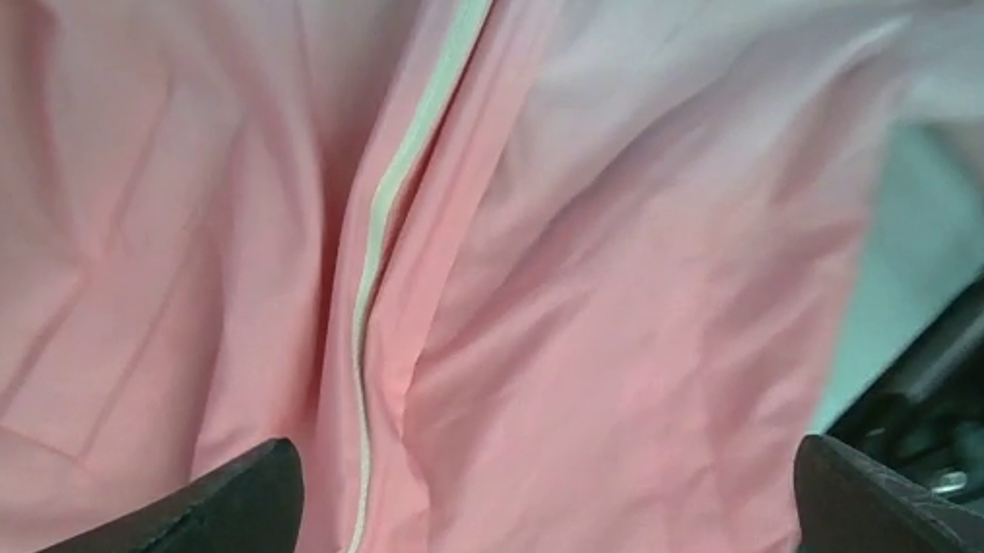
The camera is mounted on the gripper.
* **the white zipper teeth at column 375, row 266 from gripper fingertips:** 234mm.
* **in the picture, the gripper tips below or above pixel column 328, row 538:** Above.
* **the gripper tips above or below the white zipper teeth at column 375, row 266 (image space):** Below.
